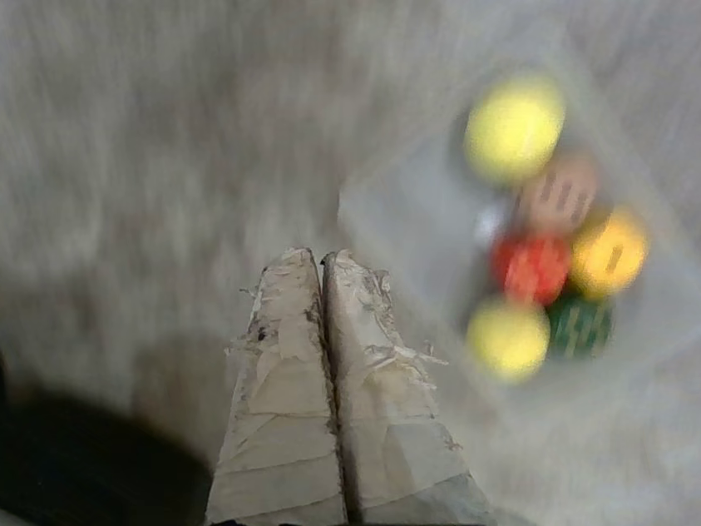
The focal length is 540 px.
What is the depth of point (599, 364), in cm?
50.5
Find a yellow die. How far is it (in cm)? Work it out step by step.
Location: (612, 240)
Edge pixels: (589, 225), (626, 286)
Apparent span = √((626 - 589)² + (286 - 225)²) = 71 px
True span ≈ 5.7 cm
Distance from the camera = focal length × true span / apparent span = 540 × 5.7 / 71 = 43.4 cm
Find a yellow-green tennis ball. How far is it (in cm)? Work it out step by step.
Location: (520, 113)
Edge pixels: (469, 116), (557, 140)
Apparent span = √((557 - 469)² + (140 - 116)²) = 91 px
True span ≈ 6.4 cm
Distance from the camera = focal length × true span / apparent span = 540 × 6.4 / 91 = 38.0 cm
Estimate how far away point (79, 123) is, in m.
0.45
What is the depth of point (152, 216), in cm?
47.4
